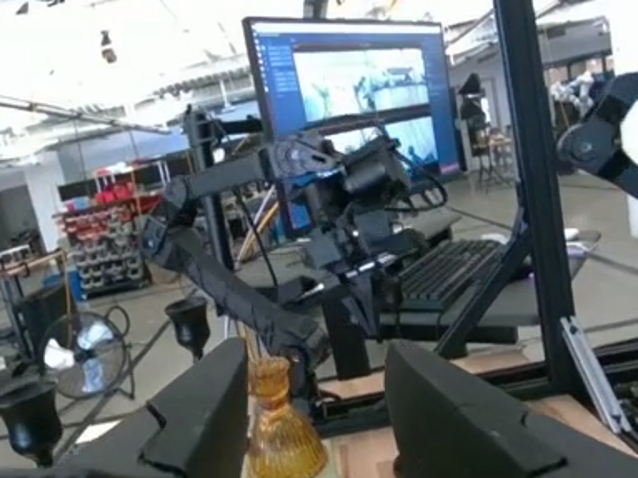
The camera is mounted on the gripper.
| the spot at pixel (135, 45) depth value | 175.1 inches. |
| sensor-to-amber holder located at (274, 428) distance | 17.1 inches. |
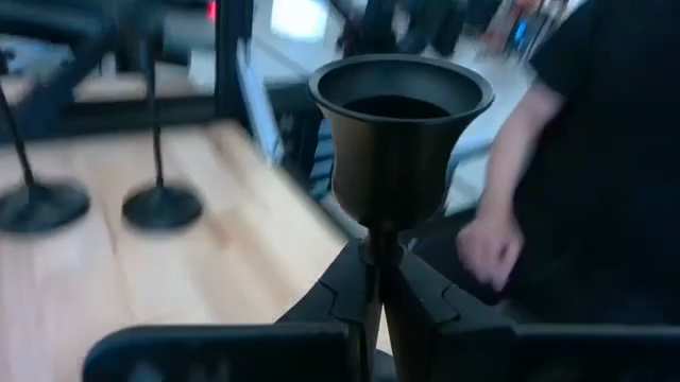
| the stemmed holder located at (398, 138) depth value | 2.7 inches. |
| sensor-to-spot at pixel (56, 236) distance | 11.0 inches. |
